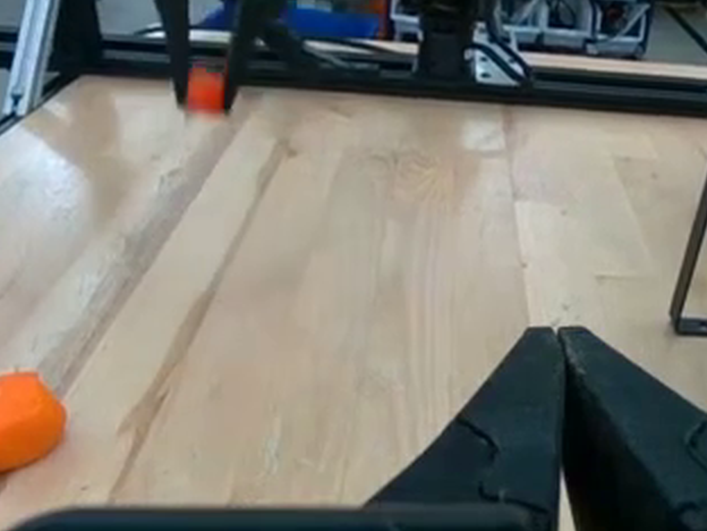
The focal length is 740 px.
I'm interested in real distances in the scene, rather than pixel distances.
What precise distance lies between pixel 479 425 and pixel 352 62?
0.727 m

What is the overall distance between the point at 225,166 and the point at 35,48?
0.763 ft

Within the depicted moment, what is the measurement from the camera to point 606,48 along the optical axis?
2227 millimetres

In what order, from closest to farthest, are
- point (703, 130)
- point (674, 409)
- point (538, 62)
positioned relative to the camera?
point (674, 409) < point (703, 130) < point (538, 62)

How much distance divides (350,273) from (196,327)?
0.327ft

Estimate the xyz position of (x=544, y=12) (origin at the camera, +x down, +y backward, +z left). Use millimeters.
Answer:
(-816, -2254, -617)

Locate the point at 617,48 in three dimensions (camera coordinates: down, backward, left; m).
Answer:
(-0.701, -2.228, -0.852)

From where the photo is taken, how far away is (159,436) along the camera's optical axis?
361 mm

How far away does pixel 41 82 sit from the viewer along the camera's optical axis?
702 mm

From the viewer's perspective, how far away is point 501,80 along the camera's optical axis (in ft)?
2.388

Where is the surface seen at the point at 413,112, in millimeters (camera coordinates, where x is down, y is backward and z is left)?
(-149, -708, -60)

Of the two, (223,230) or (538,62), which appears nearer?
(223,230)

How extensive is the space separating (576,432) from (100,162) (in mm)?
576

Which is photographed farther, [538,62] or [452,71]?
[538,62]

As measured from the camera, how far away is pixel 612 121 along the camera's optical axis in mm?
693

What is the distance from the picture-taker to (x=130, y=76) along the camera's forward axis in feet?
2.533

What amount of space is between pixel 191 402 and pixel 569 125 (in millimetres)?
467

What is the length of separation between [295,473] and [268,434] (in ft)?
0.092

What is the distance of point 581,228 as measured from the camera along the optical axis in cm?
51.9

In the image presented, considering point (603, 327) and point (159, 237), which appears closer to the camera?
point (603, 327)

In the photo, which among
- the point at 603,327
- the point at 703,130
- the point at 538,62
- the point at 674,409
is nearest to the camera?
the point at 674,409

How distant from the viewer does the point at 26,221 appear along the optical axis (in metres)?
0.528

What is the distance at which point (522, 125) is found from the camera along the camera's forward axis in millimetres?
684
